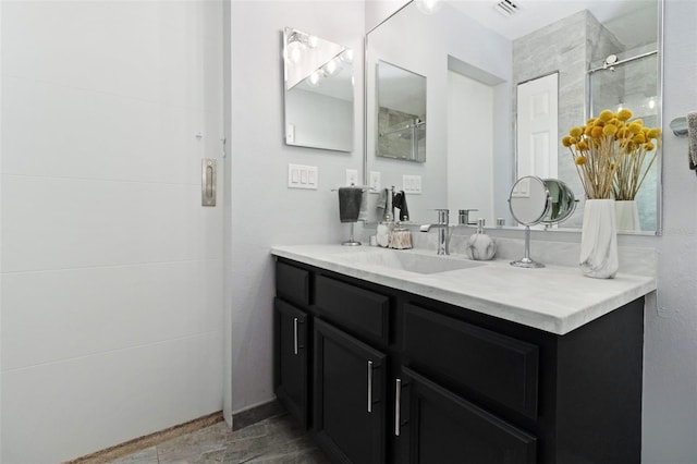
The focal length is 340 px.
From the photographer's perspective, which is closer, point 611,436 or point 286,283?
point 611,436

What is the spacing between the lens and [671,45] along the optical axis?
0.93 metres

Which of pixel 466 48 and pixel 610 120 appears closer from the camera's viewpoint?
pixel 610 120

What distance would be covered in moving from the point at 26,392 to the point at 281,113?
1.55 meters

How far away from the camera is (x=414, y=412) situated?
90 centimetres

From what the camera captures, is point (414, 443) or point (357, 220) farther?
point (357, 220)

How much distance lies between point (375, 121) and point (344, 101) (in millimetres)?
207

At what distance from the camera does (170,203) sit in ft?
5.13

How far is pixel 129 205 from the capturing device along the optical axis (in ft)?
4.80

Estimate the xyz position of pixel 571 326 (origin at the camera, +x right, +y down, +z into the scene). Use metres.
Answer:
(0.40, 0.17, 0.62)

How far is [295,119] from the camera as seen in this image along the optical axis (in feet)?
5.78

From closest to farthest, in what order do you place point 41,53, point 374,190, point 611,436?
point 611,436
point 41,53
point 374,190

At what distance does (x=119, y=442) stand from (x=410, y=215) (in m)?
1.67

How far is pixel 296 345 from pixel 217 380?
1.88ft

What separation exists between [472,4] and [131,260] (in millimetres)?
1854

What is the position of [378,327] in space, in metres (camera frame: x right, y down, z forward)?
(0.09, 0.28, 1.02)

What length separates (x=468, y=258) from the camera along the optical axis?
1.34 m

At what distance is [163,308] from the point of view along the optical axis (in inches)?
61.6

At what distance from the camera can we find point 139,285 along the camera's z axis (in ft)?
4.93

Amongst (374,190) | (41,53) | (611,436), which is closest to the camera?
(611,436)

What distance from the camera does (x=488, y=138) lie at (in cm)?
140

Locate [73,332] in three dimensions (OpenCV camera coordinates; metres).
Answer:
(-1.10, 0.40, 1.37)

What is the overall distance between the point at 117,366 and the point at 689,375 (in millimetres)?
1985
